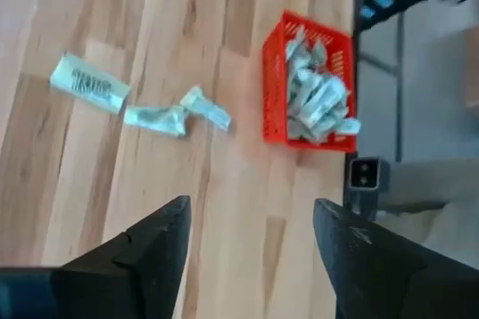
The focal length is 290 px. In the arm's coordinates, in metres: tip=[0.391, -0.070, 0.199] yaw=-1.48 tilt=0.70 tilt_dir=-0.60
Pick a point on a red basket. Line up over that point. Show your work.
Red basket: pixel (336, 40)
Spot straight below the gripper: (145, 213)
Offset right in the picture ≈ 0.218 m
Offset up in the picture ≈ 0.219 m
Picture right, in the arm's axes = (cos(yaw), sin(yaw)) = (cos(-1.48), sin(-1.48)) = (0.091, -0.996)
Picture up, in the arm's axes = (-sin(yaw), cos(yaw)) = (0.996, 0.091)
Move = offset right * picture right + offset up * picture up = 0.218 * (0.091, -0.996) + 0.219 * (0.996, 0.091) = (0.238, -0.197) m
New position = tip + move = (0.391, -0.070) + (0.238, -0.197) = (0.629, -0.267) m
Distance to move = sqrt(0.238^2 + (-0.197)^2) = 0.309 m
Already lined up (within 0.02 m)? 0.309 >= 0.02, so no
